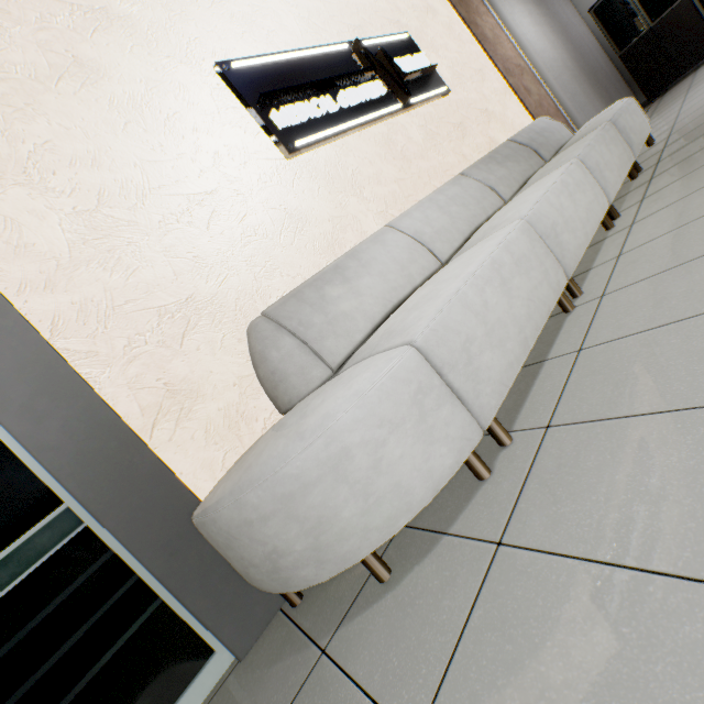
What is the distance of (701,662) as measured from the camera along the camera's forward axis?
0.59m

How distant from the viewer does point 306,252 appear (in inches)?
89.5

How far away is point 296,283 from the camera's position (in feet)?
7.11

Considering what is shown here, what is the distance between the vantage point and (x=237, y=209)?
2121mm

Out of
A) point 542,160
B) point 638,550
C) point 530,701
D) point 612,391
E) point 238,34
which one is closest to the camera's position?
point 530,701

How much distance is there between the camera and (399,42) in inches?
139

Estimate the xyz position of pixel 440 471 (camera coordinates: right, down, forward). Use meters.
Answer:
(0.30, 0.41, 1.20)

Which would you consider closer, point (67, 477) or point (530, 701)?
point (530, 701)

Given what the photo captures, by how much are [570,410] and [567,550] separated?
1.89 ft

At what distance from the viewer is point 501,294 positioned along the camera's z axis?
1577 millimetres

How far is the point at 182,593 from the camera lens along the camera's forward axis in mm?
1432

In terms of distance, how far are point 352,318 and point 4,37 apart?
2244mm

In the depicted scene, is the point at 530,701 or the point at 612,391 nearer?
the point at 530,701

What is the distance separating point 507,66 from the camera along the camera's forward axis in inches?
191

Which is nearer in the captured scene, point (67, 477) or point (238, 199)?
point (67, 477)

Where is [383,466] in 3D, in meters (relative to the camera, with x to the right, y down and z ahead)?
(0.10, 0.37, 1.14)

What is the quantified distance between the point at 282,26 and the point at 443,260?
7.67 feet

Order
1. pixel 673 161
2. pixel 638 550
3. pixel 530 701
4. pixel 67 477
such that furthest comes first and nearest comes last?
pixel 673 161
pixel 67 477
pixel 638 550
pixel 530 701

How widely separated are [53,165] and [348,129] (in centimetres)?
195

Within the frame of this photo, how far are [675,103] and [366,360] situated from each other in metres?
7.05

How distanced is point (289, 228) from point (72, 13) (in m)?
1.64

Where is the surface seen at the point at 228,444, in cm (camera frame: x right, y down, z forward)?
(-60, 45, 171)

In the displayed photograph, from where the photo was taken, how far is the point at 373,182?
2795 millimetres
